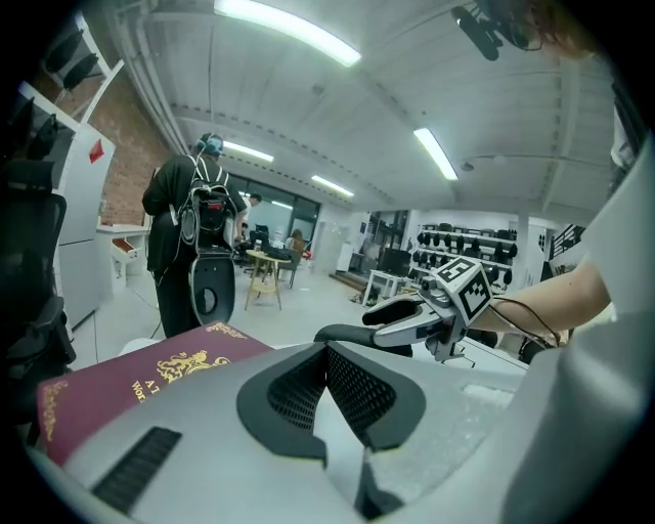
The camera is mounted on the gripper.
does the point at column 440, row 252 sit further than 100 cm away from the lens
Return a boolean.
true
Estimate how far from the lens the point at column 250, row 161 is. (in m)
3.725 m
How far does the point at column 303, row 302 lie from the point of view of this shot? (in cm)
260.3 cm
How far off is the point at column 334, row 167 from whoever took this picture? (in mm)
3260 mm
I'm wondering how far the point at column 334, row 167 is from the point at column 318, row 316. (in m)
3.208 m
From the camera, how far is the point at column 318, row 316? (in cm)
223.3 cm
